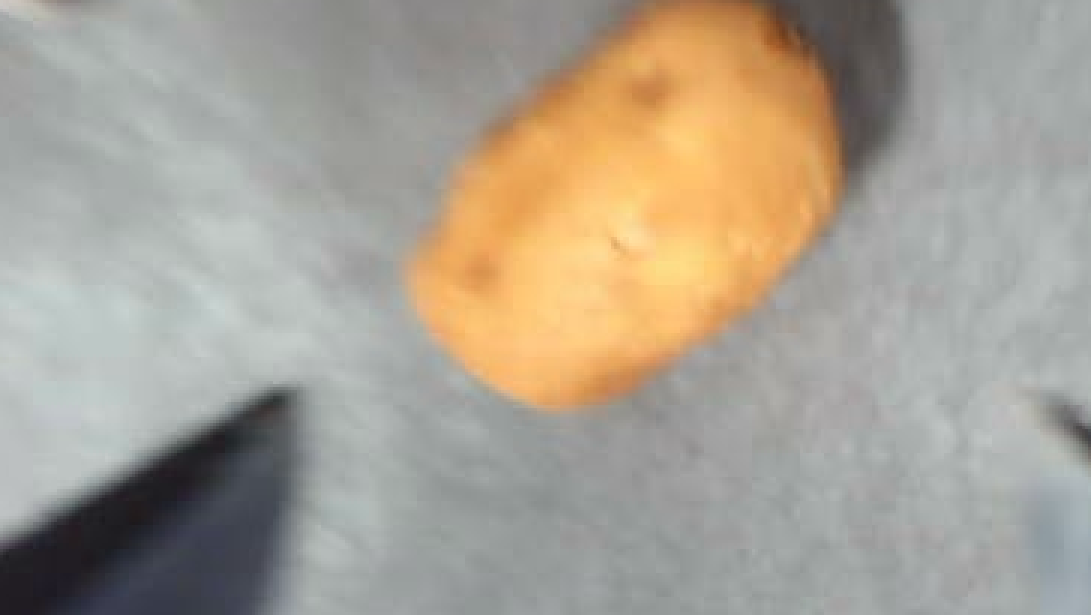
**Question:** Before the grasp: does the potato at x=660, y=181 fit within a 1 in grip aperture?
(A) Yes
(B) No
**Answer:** (B)

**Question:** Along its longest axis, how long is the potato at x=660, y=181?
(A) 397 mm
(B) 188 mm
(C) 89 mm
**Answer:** (C)

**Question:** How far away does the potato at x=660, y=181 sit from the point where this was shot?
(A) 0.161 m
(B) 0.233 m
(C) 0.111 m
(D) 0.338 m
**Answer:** (B)

